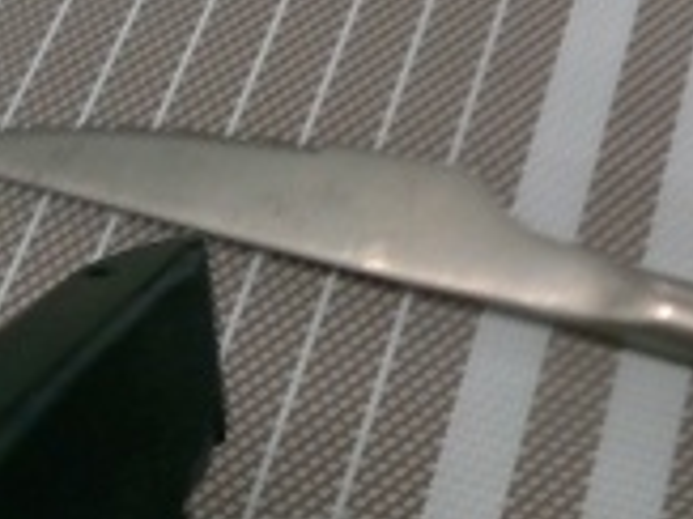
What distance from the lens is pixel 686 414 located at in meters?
0.132

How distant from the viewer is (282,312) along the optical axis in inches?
5.96

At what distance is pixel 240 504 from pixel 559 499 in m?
0.047

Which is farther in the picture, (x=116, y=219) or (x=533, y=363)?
(x=116, y=219)

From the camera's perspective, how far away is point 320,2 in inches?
6.59

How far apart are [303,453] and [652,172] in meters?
0.070

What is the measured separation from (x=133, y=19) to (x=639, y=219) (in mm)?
96

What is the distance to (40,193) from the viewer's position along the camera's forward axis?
167 mm

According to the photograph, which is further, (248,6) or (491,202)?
(248,6)

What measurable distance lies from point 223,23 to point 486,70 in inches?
1.88

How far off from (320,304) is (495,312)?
0.090 ft

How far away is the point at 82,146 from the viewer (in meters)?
0.168

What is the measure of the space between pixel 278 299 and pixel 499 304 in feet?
0.115

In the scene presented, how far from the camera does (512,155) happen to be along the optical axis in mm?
151

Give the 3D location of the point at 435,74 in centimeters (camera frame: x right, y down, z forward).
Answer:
(1.5, -3.2, 15.8)

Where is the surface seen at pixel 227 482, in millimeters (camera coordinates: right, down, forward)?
(-17, 33, 145)

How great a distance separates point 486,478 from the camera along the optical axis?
0.136 m

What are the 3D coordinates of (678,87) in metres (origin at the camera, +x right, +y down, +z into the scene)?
(0.055, -0.029, 0.148)

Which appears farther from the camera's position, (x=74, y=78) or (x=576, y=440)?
(x=74, y=78)

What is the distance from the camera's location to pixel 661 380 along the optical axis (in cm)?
13.5

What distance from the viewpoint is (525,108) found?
6.01 inches
